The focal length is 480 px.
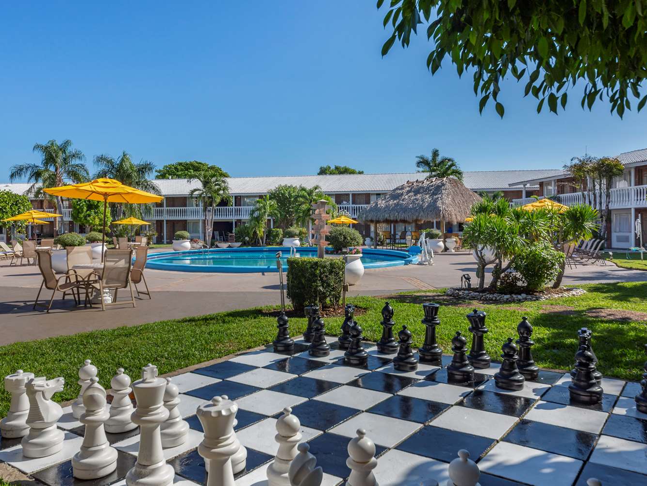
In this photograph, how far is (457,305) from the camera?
8.95 m

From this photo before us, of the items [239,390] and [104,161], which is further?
[104,161]

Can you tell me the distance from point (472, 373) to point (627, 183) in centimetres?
3303

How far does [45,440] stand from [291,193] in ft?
111

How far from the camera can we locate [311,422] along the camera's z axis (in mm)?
3251

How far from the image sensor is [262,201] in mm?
33759

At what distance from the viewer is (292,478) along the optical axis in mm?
2005

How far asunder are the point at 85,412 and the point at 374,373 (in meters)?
2.43

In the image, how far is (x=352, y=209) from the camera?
139 feet

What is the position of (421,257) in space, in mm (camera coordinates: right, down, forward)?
(3957, 602, 19566)

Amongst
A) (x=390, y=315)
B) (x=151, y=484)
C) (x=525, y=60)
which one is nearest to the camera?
(x=151, y=484)

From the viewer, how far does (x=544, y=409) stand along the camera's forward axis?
3461 millimetres

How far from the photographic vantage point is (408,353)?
446 cm

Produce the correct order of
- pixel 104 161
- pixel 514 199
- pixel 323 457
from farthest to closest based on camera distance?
pixel 514 199 → pixel 104 161 → pixel 323 457

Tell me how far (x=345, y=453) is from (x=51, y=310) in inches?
305

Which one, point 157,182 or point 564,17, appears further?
point 157,182

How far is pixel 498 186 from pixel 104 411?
45.4 metres

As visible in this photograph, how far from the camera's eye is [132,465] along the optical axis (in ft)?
8.83

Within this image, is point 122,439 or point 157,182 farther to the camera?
point 157,182

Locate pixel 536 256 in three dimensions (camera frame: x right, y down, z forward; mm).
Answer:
(4349, 283, 9909)

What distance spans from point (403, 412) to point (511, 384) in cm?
101

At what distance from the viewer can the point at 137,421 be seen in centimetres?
248

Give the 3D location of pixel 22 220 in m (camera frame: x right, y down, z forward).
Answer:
(-19.22, -1.41, 29.98)
